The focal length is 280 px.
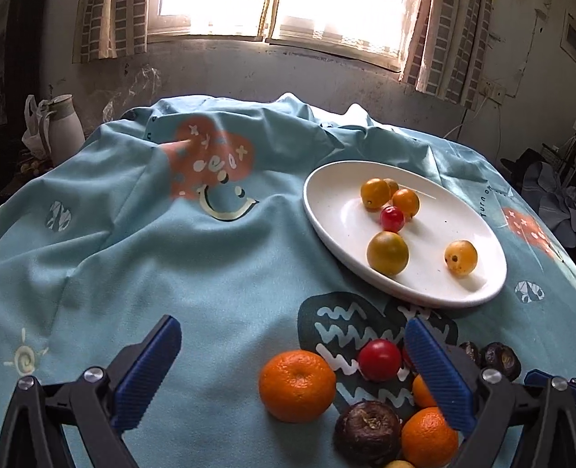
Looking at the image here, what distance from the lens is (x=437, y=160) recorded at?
446 mm

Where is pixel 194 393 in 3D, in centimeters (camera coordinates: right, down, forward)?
(-6.0, 10.0, 14.8)

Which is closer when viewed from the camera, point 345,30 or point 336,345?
point 336,345

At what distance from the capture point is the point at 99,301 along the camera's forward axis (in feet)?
0.577

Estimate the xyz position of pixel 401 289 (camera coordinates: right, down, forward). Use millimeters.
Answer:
(86, 42, 197)

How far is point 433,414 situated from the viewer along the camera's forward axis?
0.127 metres

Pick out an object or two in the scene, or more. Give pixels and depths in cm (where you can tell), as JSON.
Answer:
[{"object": "white jug", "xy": [61, 124]}, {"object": "white plate", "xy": [332, 221], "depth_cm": 29.9}, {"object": "mandarin", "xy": [296, 386], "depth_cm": 13.5}, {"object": "yellow-green fruit", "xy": [387, 252], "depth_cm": 22.8}, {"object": "red cherry tomato", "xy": [392, 218], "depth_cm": 28.1}, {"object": "blue patterned cloth", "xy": [110, 245], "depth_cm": 20.9}]

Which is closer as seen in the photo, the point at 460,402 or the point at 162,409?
the point at 460,402

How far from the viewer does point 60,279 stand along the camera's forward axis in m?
0.169

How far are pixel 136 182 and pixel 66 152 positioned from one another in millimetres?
702

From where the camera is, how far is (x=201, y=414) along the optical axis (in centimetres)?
13.9

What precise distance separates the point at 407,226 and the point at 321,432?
25.5 centimetres

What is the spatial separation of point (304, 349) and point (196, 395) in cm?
8.1

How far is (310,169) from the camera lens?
1.283 ft

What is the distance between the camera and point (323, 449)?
13.3cm

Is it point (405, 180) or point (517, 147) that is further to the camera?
point (517, 147)

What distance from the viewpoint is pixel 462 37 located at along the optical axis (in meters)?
0.656

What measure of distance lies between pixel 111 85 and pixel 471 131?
1.632m
